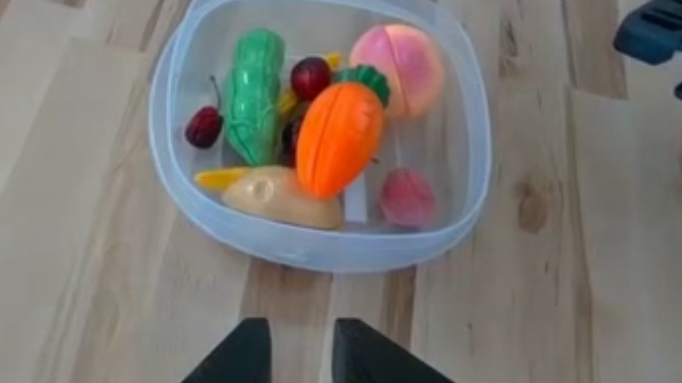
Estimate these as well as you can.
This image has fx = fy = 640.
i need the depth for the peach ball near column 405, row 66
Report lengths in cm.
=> 35.2cm
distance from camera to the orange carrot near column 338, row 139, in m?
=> 0.309m
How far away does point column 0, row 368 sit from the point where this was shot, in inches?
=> 10.6in
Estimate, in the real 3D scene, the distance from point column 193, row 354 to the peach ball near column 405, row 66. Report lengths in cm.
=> 18.5cm
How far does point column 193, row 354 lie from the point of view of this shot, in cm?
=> 29.5cm
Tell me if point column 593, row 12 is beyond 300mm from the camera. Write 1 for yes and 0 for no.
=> 1
